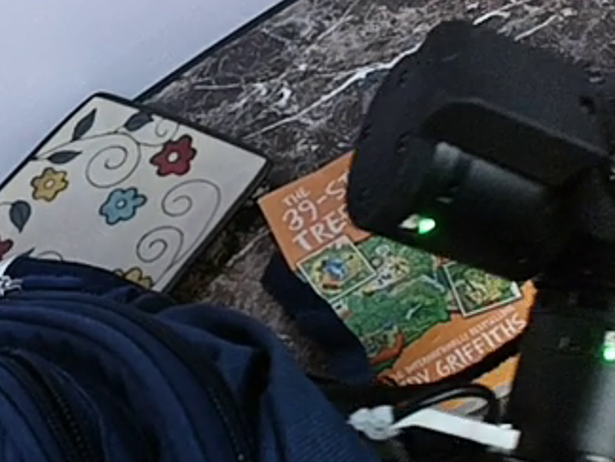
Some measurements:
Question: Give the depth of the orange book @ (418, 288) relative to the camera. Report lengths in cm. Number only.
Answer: 39.9

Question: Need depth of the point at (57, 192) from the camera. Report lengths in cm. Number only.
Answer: 51.9

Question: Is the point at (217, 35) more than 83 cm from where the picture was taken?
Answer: No.

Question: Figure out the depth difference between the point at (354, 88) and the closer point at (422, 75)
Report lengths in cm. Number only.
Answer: 36.6

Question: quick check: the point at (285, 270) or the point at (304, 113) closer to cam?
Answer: point at (285, 270)

